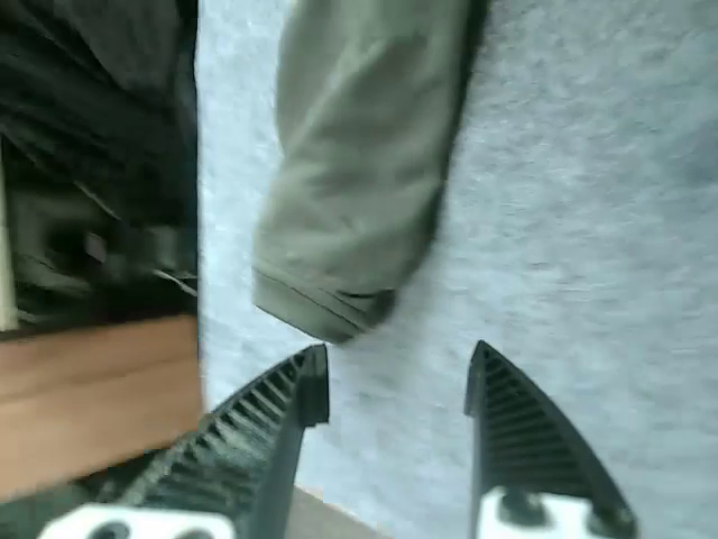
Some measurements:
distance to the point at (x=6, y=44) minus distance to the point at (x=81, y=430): -26.8 inches
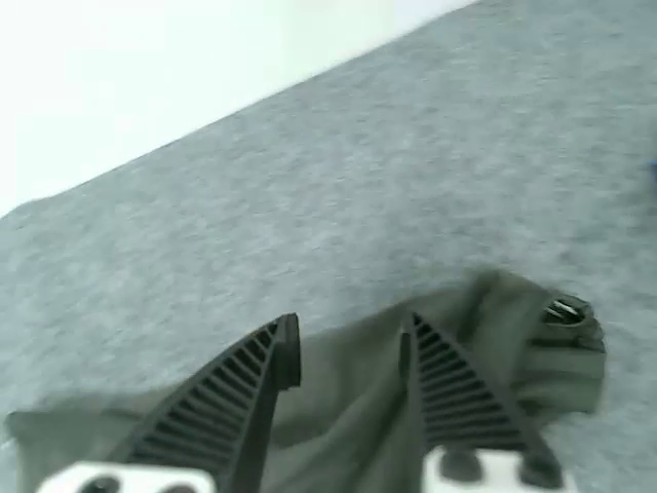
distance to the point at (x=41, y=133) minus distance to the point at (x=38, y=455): 3.1 inches
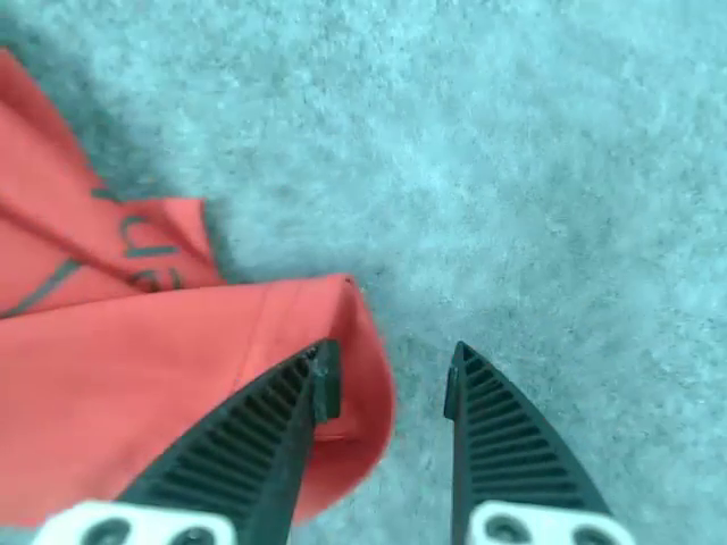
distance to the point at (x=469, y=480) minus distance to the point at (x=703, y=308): -3.8 inches
